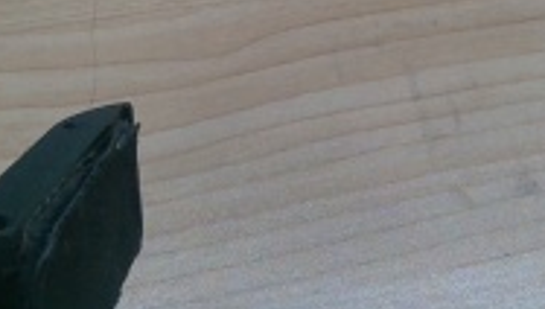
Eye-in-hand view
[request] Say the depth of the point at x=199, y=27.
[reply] Roughly 18.5 cm.
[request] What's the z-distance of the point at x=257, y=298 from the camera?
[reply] Roughly 14.6 cm.
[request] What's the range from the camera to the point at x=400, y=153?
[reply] Roughly 16.1 cm.
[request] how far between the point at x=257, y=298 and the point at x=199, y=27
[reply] Roughly 8.2 cm.
